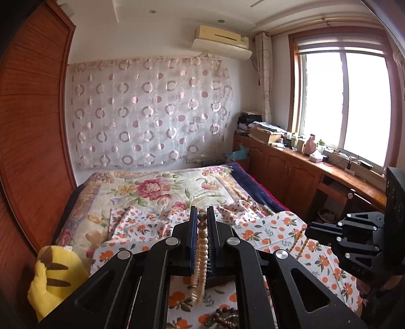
Q: So how far is the point at (101, 87) from the floral bedspread at (162, 190)? Use a full sentence.
A: The distance of the point at (101, 87) from the floral bedspread at (162, 190) is about 1.58 m.
Q: Camera distance of the point at (101, 87)? Use a full sentence.
A: From the viewpoint of this photo, the point at (101, 87) is 1.44 m away.
Q: Need depth of the point at (220, 49) from the camera. Use a full sentence.
A: Looking through the camera, the point at (220, 49) is about 1.66 m away.
